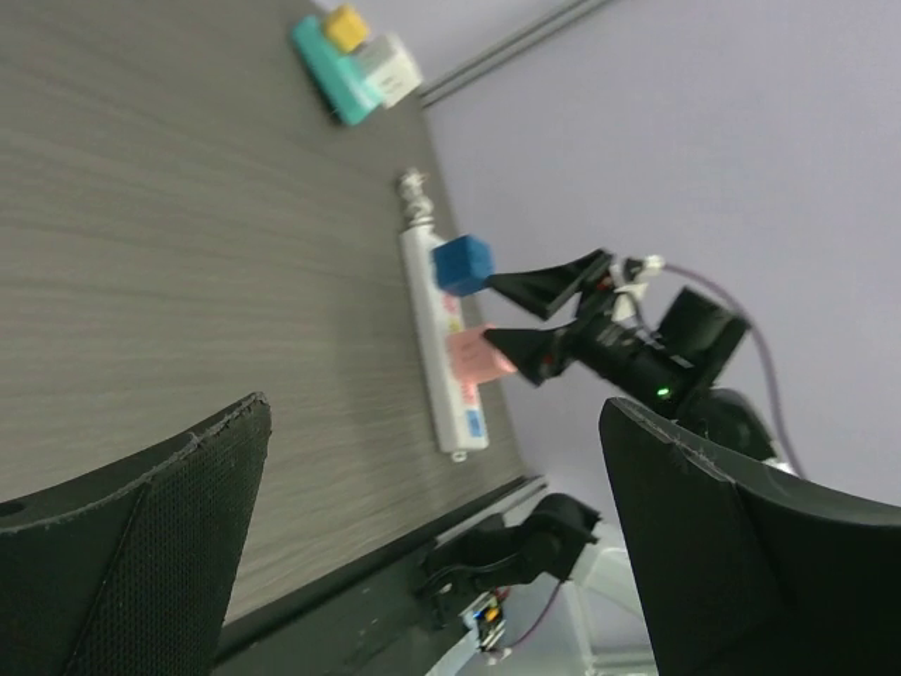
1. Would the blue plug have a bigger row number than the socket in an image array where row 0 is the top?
No
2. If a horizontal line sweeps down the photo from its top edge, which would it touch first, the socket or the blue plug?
The blue plug
